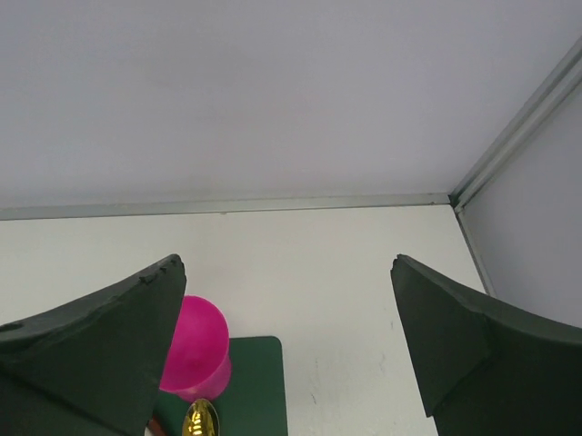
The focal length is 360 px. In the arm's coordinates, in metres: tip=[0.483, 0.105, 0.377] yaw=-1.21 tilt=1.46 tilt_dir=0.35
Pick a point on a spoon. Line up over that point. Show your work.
Spoon: at (201, 422)
Where the gripper would land: (265, 386)
Offset right in the picture ≈ -0.070 m
Offset up in the picture ≈ -0.044 m
Picture right, in the arm's axes = (cos(yaw), sin(yaw)) = (cos(-1.21), sin(-1.21)) = (0.353, -0.936)
Picture up, in the arm's axes = (-sin(yaw), cos(yaw)) = (0.936, 0.353)
Move = offset right * picture right + offset up * picture up = -0.070 * (0.353, -0.936) + (-0.044) * (0.936, 0.353) = (-0.066, 0.050) m
Goal = tip + move = (0.483, 0.105) + (-0.066, 0.050) = (0.417, 0.155) m
Length of the move = sqrt((-0.066)^2 + 0.050^2) = 0.083 m
Lined up before moving (within 0.02 m)? 0.083 >= 0.02, so no
